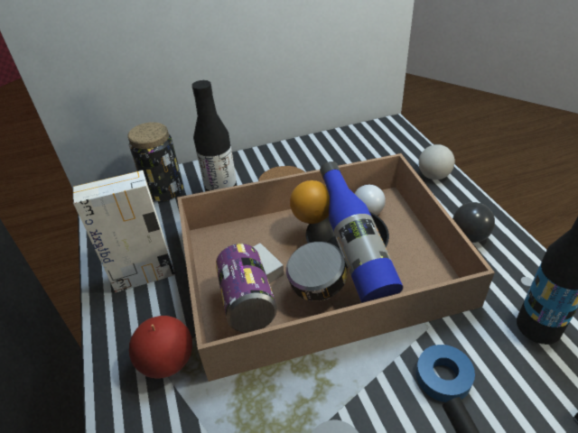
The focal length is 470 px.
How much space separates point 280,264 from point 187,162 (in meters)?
0.380

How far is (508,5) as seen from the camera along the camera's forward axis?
2412mm

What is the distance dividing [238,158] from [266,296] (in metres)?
0.460

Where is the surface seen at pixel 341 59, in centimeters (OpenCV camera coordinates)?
(11.0, -32.7, 97.7)

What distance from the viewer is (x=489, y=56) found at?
8.570ft

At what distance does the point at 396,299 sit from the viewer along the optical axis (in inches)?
23.92

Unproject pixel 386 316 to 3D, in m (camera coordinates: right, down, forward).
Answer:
(0.130, 0.134, 0.627)

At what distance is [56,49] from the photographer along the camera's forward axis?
794 millimetres

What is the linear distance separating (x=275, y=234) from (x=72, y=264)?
1342 mm

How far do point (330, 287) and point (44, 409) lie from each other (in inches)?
24.87

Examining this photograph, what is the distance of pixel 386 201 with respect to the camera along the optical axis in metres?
0.860

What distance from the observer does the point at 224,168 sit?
0.823 metres

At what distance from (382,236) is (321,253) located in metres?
0.135

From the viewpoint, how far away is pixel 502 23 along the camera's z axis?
247.8 cm

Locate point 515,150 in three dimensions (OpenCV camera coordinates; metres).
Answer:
(1.115, -0.326, 2.285)

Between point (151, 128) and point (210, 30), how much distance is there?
0.680 ft

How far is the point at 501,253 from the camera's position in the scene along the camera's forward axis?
2.476 ft

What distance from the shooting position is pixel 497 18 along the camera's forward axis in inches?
97.59
